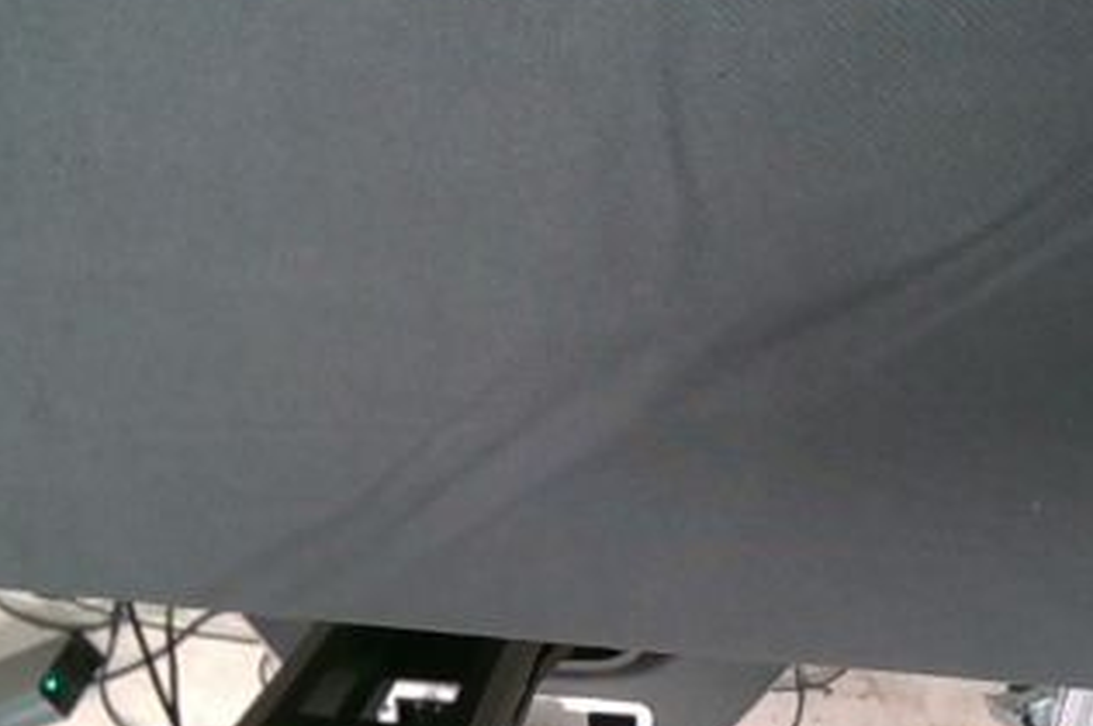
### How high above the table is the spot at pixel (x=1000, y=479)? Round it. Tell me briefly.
Its height is 0 cm.

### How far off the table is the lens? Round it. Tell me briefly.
The camera is at 18 cm.

